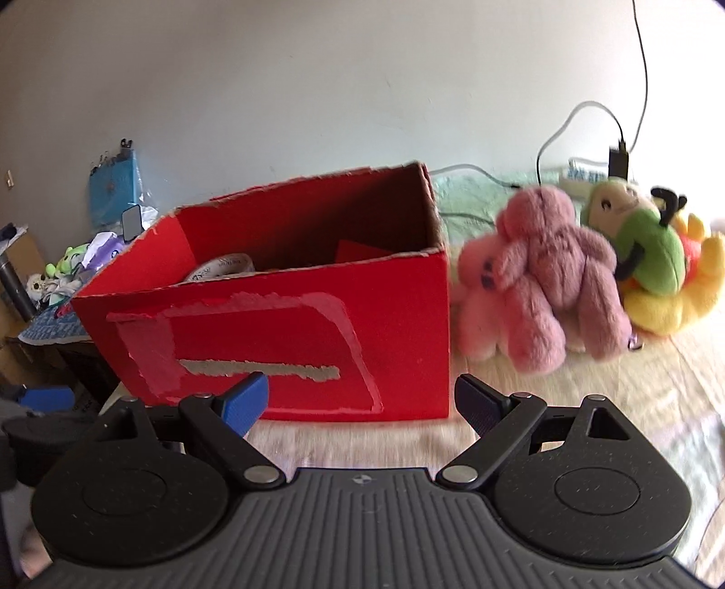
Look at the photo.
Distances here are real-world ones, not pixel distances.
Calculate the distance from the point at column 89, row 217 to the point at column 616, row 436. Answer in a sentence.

As the crow flies, the point at column 89, row 217 to the point at column 616, row 436 is 129.4cm.

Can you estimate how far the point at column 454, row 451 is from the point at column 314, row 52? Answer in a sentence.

The point at column 314, row 52 and the point at column 454, row 451 sit about 71.9cm from each other.

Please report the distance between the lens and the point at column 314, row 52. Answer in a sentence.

The estimated depth of the point at column 314, row 52 from the camera is 56.1cm.

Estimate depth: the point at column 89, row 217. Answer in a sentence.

The point at column 89, row 217 has a depth from the camera of 83.8cm.

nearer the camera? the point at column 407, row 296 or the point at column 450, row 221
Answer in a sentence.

Looking at the point at column 407, row 296 and the point at column 450, row 221, what sits nearer the lens is the point at column 407, row 296.

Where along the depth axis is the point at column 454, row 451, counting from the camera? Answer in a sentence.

The point at column 454, row 451 sits 19.6cm from the camera.

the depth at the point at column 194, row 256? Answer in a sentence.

The point at column 194, row 256 has a depth from the camera of 38.4cm.

